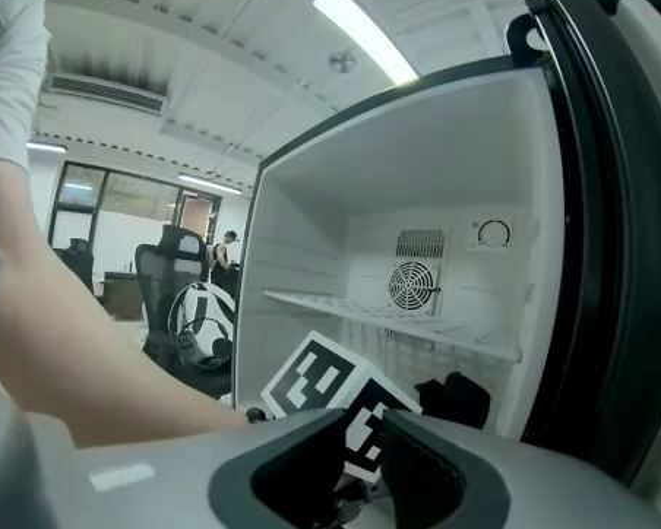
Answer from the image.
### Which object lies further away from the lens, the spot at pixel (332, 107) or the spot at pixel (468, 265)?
the spot at pixel (332, 107)

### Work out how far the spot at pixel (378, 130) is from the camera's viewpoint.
around 21.3 centimeters

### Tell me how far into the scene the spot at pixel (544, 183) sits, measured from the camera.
around 8.8 centimeters

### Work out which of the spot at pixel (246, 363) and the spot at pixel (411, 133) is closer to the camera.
the spot at pixel (411, 133)

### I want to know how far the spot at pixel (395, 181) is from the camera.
around 30.7 centimeters

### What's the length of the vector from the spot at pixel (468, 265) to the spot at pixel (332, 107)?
around 271.1 centimeters

